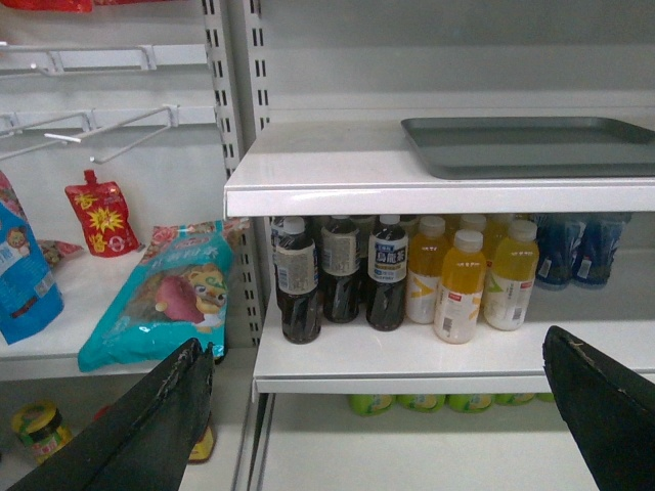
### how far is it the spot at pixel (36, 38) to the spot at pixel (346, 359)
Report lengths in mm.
approx 772mm

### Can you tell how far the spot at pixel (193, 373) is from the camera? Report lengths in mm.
That's 93mm.

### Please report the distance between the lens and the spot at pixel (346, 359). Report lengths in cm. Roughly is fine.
Roughly 66cm.

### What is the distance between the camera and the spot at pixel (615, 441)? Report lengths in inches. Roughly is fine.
Depth: 3in.

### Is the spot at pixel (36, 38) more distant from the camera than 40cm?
Yes

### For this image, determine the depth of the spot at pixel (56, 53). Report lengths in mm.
Roughly 714mm.

